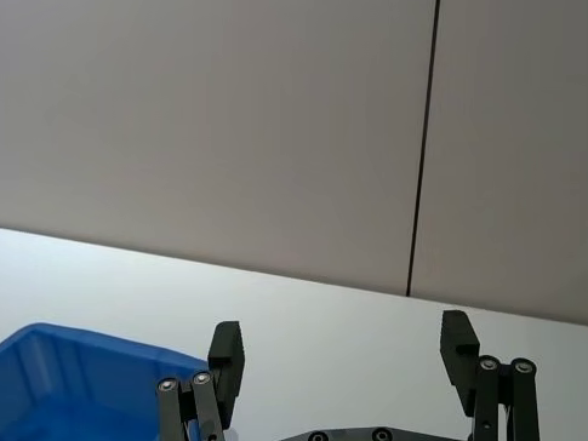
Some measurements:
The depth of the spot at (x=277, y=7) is 19.1 inches.
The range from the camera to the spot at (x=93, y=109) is 23.9 inches.
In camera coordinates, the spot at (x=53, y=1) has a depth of 22.2 inches.
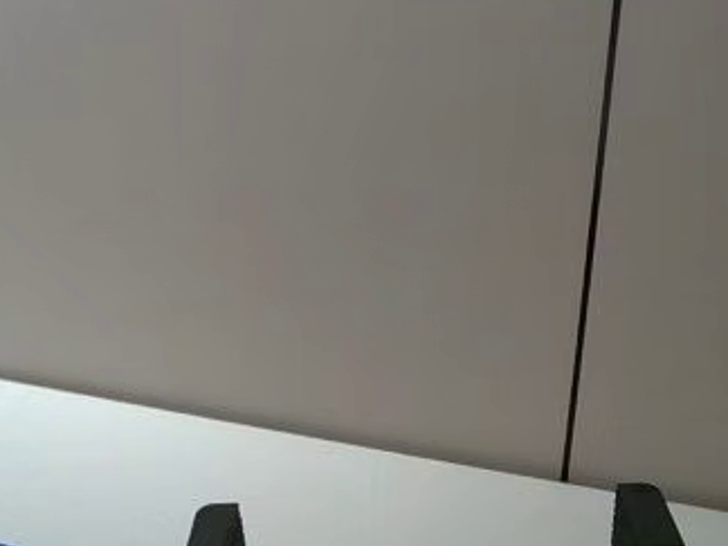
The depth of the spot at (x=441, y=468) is 22.6 inches.
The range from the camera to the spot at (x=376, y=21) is 20.0 inches.
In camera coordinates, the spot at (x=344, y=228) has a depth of 22.0 inches.
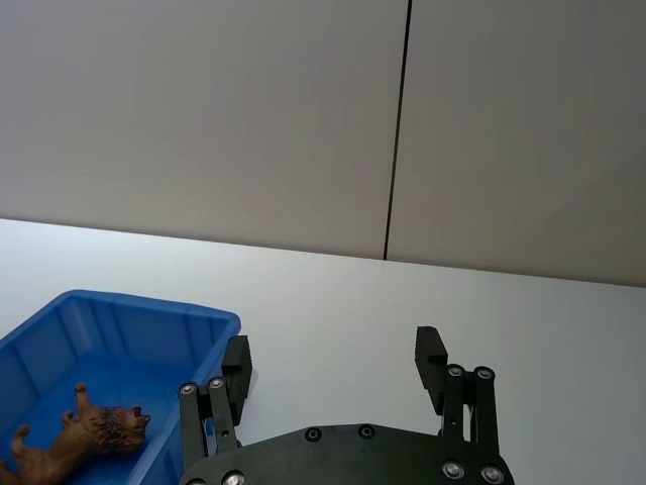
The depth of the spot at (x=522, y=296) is 19.6 inches.
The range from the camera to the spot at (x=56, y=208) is 25.3 inches.
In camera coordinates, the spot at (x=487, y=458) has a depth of 4.1 inches.
